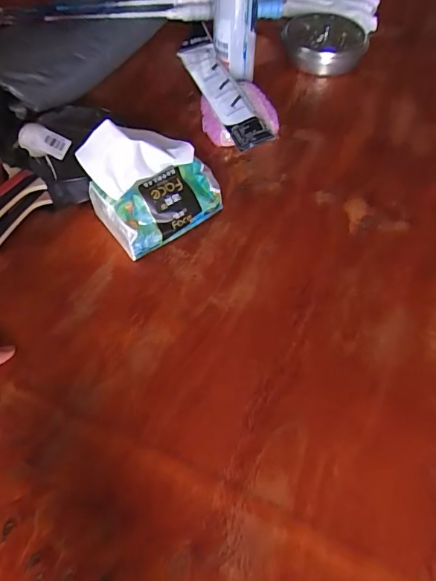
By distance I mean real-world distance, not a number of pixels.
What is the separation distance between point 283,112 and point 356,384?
42.8 centimetres

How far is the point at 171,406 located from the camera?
0.41 metres

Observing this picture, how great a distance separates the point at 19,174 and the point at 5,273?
12.8 cm

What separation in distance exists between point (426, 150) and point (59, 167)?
1.675 feet

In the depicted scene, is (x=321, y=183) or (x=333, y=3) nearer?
(x=321, y=183)

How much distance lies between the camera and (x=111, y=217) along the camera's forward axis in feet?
1.60

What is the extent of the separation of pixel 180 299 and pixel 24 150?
0.27 meters

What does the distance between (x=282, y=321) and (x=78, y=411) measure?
22.8 cm

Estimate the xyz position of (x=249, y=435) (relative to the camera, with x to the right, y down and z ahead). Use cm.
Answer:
(3.0, 13.6, 39.5)

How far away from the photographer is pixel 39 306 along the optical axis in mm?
467

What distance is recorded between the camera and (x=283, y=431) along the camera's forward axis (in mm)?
399

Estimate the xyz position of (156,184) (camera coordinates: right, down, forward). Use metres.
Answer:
(-0.071, -0.122, 0.488)

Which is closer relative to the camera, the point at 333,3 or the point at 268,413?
the point at 268,413

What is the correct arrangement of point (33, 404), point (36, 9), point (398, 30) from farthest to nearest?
point (398, 30), point (36, 9), point (33, 404)

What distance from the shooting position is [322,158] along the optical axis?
605 millimetres

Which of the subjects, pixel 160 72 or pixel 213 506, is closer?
pixel 213 506

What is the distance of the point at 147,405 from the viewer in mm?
410

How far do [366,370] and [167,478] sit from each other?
0.22 metres

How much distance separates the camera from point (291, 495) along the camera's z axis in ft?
1.22

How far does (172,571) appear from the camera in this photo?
0.34 metres

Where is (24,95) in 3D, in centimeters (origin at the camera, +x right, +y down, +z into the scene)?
(-27.5, -27.7, 60.0)

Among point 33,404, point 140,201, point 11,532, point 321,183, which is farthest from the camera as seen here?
point 321,183

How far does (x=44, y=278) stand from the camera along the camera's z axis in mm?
484
